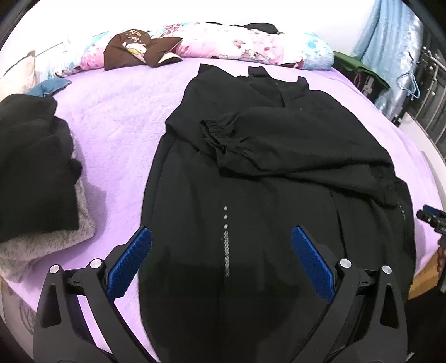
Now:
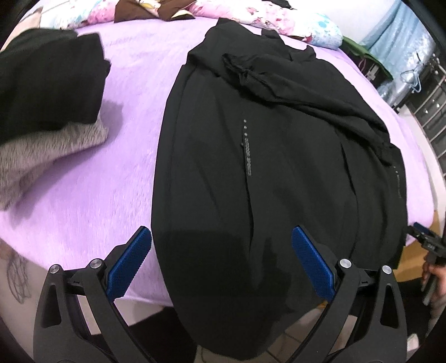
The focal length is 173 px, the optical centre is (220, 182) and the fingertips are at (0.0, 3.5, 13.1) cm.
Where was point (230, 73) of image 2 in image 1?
[209, 146]
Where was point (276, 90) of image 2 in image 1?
[260, 160]
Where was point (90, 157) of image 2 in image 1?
[84, 250]
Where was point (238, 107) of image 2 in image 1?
[217, 192]
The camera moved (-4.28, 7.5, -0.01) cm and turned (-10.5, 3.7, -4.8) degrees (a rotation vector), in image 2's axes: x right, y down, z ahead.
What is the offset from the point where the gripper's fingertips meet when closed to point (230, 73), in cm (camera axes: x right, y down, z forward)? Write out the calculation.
In image 1: (209, 146)
Lens distortion: too large to triangulate
Depth ≈ 24.5 cm
Right of the camera ≈ 1.6 cm
Down from the camera ≈ -17.9 cm
Offset = (right, down, depth) − fingertips = (1.6, -17.9, 24.5) − (0.0, 3.5, 13.1) = (1.6, -21.4, 11.4) cm
Between the fingers? no
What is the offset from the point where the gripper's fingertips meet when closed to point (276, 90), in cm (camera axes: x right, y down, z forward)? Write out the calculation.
In image 1: (260, 160)
Lens distortion: too large to triangulate
Depth ≈ 23.8 cm
Right of the camera ≈ 8.9 cm
Down from the camera ≈ -14.6 cm
Offset = (right, down, depth) − fingertips = (8.9, -14.6, 23.8) − (0.0, 3.5, 13.1) = (8.9, -18.1, 10.7) cm
Between the fingers? no
